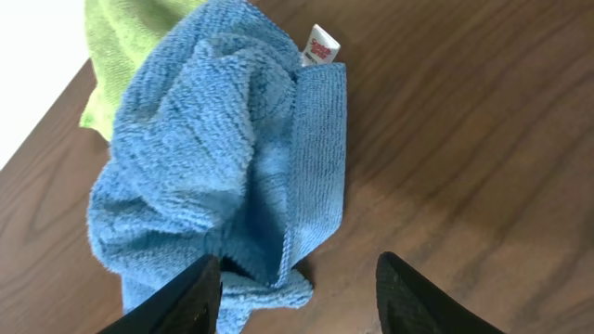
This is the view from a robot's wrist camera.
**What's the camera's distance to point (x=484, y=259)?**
13.1 cm.

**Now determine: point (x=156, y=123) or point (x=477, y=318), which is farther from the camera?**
Point (x=156, y=123).

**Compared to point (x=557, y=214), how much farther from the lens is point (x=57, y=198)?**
16.8 cm.

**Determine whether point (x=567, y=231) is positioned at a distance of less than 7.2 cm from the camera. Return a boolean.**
False

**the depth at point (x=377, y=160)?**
15.6 cm.

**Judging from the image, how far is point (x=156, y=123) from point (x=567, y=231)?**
16.8 cm.

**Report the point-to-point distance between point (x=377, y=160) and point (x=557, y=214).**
7.6 cm.

